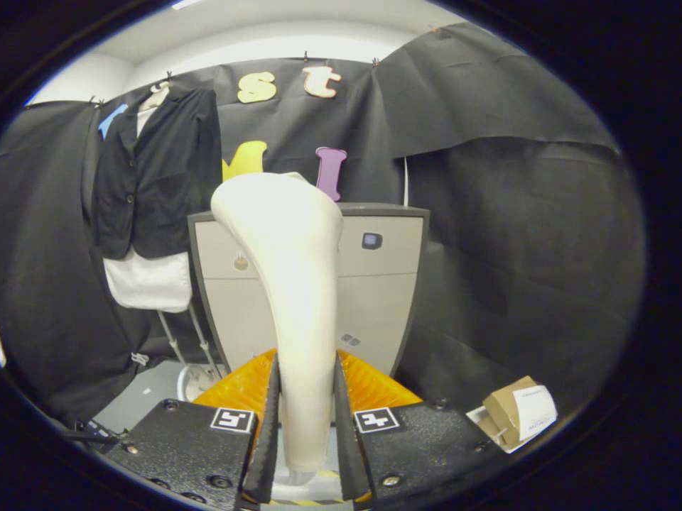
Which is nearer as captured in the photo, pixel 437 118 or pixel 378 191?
pixel 437 118

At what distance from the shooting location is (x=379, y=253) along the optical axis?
1.623 ft

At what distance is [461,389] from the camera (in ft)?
2.14

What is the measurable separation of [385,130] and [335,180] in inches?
15.83

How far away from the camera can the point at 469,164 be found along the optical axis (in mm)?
596

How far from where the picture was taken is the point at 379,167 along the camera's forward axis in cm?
104.4

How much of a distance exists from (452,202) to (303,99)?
889 mm

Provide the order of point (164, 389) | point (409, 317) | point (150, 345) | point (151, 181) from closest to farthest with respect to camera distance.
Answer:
point (151, 181) → point (409, 317) → point (164, 389) → point (150, 345)

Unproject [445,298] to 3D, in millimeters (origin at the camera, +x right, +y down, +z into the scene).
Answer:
(428, 195, 846)

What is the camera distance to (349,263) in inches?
19.42

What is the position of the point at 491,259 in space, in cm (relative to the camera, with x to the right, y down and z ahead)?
(47.3, 1.2, 59.9)

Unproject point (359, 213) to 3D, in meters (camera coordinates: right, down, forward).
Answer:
(0.038, -0.096, 0.457)

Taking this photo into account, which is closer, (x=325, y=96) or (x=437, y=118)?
(x=437, y=118)

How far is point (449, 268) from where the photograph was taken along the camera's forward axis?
81.8cm

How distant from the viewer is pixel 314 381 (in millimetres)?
105

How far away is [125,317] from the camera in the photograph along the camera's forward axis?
0.85 m

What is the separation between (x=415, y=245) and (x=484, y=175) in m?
0.38

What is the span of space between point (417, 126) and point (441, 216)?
1.396 ft

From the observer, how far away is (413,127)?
2.464ft

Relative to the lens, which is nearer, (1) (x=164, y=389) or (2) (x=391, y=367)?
(2) (x=391, y=367)

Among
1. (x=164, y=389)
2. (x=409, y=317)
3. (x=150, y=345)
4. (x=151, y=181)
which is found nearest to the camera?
(x=151, y=181)

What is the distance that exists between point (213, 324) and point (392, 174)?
1049 mm

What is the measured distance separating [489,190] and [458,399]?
2.900 ft
